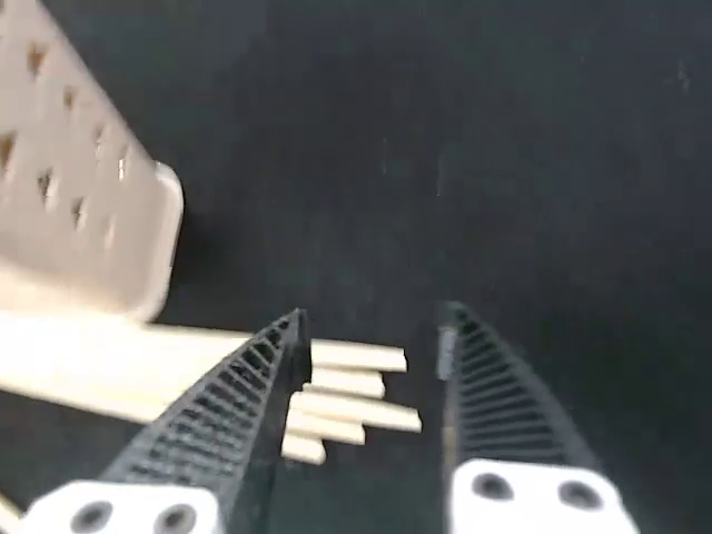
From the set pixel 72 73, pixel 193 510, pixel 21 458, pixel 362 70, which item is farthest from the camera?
pixel 362 70

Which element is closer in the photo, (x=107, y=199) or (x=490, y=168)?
(x=107, y=199)

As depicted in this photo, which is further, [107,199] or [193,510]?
[107,199]

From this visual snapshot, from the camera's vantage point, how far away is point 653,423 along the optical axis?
180 millimetres

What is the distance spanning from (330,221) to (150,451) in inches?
5.65

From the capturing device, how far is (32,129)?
0.14 m

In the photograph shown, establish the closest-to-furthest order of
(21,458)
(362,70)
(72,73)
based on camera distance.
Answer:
(72,73), (21,458), (362,70)

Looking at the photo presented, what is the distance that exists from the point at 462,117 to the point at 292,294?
4.38 inches

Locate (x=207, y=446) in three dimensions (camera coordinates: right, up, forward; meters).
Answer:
(-0.025, -0.032, 0.088)

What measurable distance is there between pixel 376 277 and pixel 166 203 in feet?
0.32

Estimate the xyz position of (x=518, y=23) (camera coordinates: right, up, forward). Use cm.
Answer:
(8.2, 11.5, 24.6)

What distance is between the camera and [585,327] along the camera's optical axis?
194mm

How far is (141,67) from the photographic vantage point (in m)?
0.26

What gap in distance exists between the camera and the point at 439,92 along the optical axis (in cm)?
23.6

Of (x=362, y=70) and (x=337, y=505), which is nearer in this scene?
(x=337, y=505)

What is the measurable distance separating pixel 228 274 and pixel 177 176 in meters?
0.06

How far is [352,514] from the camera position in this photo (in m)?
0.18

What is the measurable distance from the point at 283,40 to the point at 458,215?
0.13m

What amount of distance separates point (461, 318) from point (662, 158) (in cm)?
15.3

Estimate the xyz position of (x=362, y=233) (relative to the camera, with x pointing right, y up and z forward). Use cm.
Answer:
(0.5, 1.2, 21.5)

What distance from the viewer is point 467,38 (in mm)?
245

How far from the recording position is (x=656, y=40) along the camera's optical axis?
9.29 inches

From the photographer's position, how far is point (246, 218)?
8.75 inches
